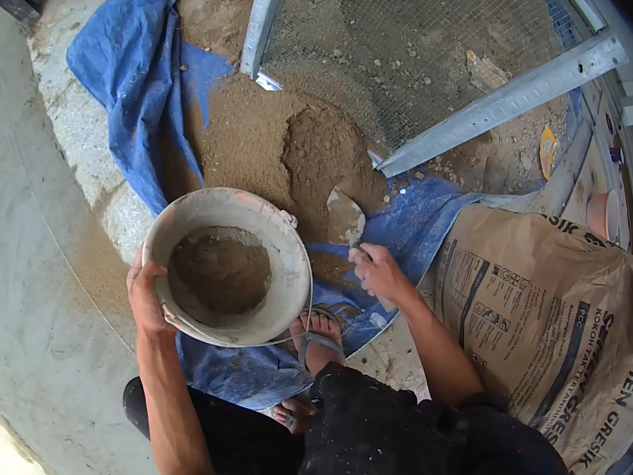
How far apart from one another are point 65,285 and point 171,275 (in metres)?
0.42

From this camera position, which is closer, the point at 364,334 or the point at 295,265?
the point at 295,265

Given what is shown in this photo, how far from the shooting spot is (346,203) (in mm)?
540

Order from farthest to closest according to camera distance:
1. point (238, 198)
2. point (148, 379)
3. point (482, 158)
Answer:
point (482, 158)
point (238, 198)
point (148, 379)

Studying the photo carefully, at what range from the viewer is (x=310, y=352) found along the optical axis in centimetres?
53.1

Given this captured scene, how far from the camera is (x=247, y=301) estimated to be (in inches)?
18.62

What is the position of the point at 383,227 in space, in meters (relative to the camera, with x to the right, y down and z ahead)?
(0.149, -0.022, 0.587)

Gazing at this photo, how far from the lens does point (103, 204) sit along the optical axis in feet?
1.58

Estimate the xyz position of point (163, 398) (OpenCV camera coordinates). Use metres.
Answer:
(-0.188, 0.206, 0.259)

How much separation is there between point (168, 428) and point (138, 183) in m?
0.40

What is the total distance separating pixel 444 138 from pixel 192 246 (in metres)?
0.46

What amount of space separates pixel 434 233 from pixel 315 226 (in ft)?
0.87

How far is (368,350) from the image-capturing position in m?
0.62

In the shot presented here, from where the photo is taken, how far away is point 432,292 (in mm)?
634

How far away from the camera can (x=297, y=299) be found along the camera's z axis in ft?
1.36

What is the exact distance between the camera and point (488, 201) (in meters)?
0.64

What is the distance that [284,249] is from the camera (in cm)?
47.1

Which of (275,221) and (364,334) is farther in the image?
(364,334)

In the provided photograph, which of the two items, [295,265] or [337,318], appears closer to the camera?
[295,265]

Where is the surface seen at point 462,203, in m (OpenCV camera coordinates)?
(0.338, -0.081, 0.557)

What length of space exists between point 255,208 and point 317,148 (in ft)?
0.53

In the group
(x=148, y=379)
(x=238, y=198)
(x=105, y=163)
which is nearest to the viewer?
(x=148, y=379)

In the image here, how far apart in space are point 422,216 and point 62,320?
39.49 inches
